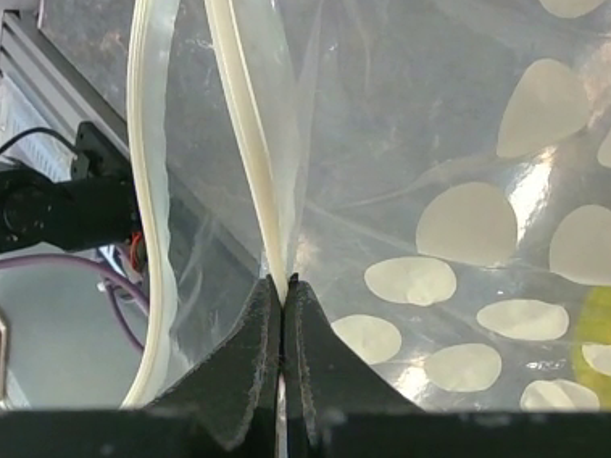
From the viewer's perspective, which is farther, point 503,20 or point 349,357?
point 503,20

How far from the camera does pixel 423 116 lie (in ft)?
1.118

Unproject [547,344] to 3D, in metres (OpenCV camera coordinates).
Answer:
(0.120, 0.057, 0.316)

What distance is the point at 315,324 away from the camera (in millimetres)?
113

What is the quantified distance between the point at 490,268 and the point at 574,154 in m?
0.070

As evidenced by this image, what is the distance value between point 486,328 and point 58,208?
1.104 ft

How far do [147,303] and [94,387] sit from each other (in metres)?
0.185

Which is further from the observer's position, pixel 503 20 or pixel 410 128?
pixel 410 128

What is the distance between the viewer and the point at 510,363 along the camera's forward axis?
0.328m

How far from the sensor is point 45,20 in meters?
0.640

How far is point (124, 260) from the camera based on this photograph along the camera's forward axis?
59.7 centimetres

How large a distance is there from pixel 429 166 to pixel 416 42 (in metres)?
0.068

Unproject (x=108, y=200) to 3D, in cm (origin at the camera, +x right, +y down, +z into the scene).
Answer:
(-16.7, -2.4, 53.2)

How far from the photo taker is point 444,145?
1.102 ft

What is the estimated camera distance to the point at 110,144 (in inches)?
22.84

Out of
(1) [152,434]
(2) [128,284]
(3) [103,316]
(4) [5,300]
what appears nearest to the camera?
(1) [152,434]

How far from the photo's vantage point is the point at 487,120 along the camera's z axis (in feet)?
1.056

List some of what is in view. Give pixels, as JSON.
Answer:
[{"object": "zipper track", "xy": [241, 94]}]
